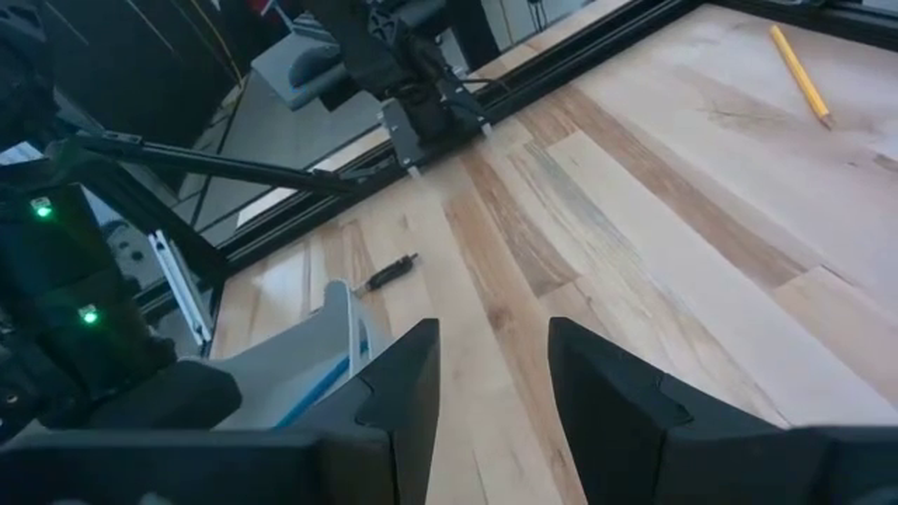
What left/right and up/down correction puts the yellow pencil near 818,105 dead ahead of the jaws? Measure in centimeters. 29.1 cm to the right, 4.1 cm up
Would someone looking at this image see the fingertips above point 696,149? no
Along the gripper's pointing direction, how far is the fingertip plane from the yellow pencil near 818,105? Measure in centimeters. 29.5 cm
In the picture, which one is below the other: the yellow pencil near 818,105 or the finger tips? the finger tips
